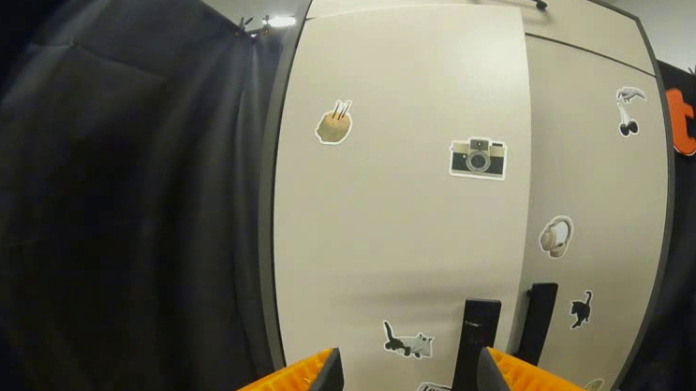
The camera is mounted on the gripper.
Input: Judge whether the point at (355, 211) lies more than 30 cm away from the camera. Answer yes or no.
Output: No
Input: Judge whether the point at (219, 79) lies more than 100 cm away from the camera. Answer yes or no.
Output: No
Input: Judge whether the point at (251, 63) lies more than 40 cm away from the camera. Answer yes or no.
Output: Yes
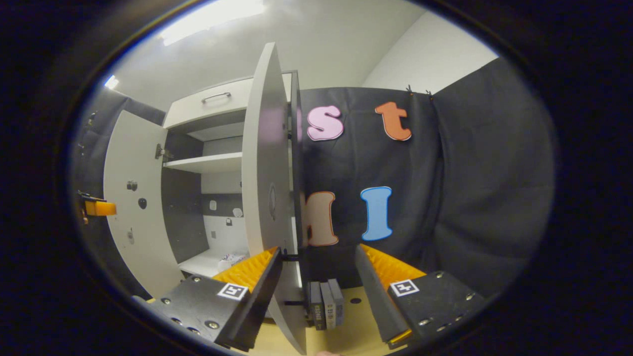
Input: Judge whether the point at (372, 275) lies more than 4 cm away from the camera. Answer yes or no.
Output: Yes
Input: Judge whether the point at (244, 157) lies more than 5.4 cm away from the camera. Answer yes or no.
Output: Yes
Input: Judge whether the point at (334, 139) lies more than 120 cm away from the camera. Answer yes or no.
Output: No
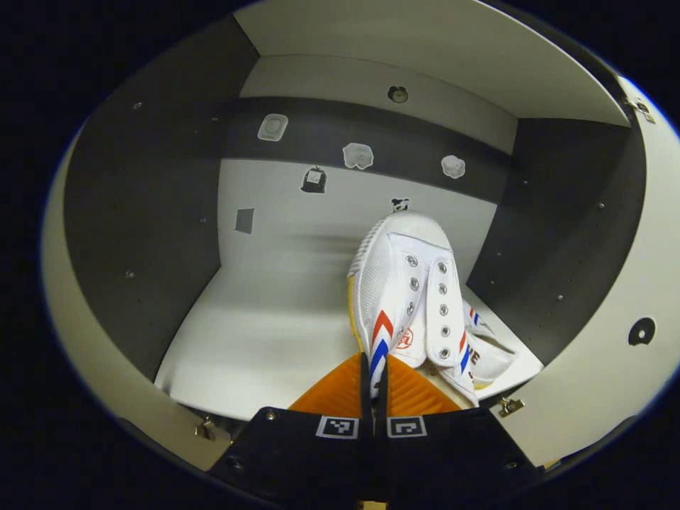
Input: Judge whether the point at (325, 307) lies more than 40 cm away from the camera. Answer yes or no.
Output: No
Input: Judge whether the point at (229, 309) lies more than 50 cm away from the camera. Answer yes or no.
Output: No
Input: Judge whether the point at (528, 237) lies more than 70 cm away from the camera. Answer yes or no.
Output: No
